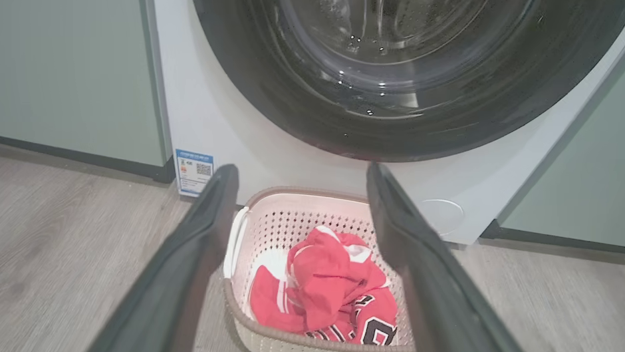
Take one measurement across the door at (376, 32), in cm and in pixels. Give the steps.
Real size ~ 48.1 cm
Edge pixels: (205, 32), (618, 32)
Size in the image = 618 - 205 = 413 px
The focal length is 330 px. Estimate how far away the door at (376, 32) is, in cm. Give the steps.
Distance = focal length * real size / size in the image = 330 * 48.1 / 413 = 38.4 cm
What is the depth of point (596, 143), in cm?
50.5
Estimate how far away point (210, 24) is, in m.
0.40
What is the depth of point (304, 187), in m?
0.55
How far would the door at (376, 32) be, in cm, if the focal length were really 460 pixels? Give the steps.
Distance = focal length * real size / size in the image = 460 * 48.1 / 413 = 53.6 cm
